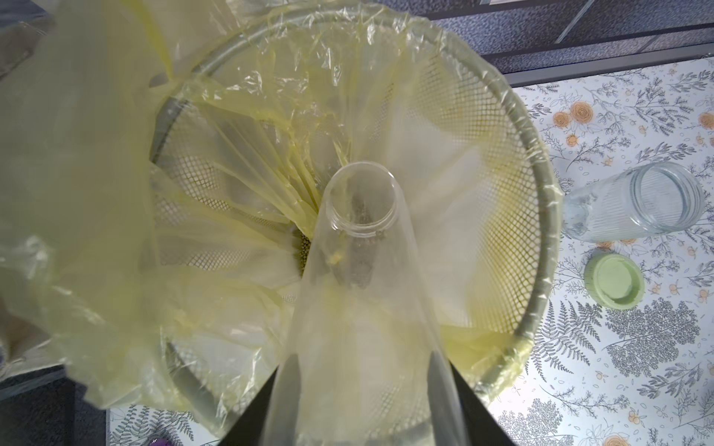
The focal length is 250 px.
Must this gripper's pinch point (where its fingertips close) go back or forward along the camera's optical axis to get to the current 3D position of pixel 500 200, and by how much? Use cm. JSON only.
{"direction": "forward", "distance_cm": 6.8}

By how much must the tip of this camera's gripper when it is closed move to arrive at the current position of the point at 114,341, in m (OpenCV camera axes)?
(-0.090, -0.009, -0.004)

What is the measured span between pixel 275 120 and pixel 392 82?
0.295 ft

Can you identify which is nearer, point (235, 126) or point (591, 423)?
point (235, 126)

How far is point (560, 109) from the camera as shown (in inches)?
17.43

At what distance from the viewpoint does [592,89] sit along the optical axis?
1.478 feet

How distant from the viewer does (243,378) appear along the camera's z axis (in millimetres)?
126

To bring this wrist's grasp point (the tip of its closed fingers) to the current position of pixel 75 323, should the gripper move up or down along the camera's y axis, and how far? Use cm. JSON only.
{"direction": "up", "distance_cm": 2.0}

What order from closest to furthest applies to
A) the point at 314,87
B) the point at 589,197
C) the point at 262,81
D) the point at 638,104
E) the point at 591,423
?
the point at 262,81 < the point at 314,87 < the point at 589,197 < the point at 591,423 < the point at 638,104

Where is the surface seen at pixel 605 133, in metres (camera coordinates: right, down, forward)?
(0.428, -0.145, 0.437)

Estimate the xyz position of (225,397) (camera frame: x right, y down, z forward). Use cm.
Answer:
(-6.4, 7.8, 11.8)

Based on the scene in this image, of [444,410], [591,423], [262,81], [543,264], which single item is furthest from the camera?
[591,423]

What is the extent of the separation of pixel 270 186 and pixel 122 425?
412 mm

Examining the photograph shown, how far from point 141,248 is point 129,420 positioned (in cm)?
42.1

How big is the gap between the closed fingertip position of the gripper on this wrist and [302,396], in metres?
0.023

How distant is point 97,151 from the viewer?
0.089 m

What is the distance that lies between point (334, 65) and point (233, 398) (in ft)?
0.621

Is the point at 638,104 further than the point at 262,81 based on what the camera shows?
Yes

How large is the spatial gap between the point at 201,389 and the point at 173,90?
14.1 cm

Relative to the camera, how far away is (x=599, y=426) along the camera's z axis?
0.362 metres

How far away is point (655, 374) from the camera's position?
1.229 ft

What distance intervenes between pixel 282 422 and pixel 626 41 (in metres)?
0.728

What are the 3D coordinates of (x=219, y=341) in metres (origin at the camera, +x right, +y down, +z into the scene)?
(-0.074, 0.059, 0.131)

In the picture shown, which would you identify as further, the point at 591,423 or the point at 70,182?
the point at 591,423

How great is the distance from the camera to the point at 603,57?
0.480 m

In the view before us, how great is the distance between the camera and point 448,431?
0.234ft

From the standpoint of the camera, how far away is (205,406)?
0.376 ft
